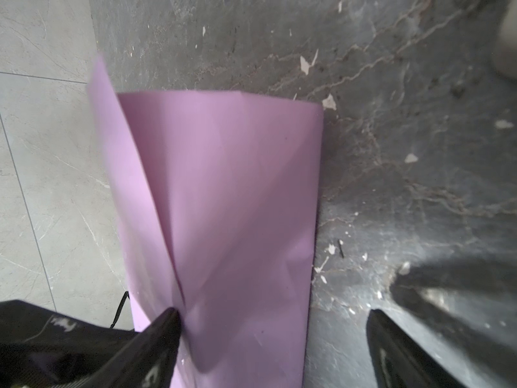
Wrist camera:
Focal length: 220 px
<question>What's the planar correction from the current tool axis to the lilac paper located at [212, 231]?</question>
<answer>22 millimeters to the left / 42 millimeters up</answer>
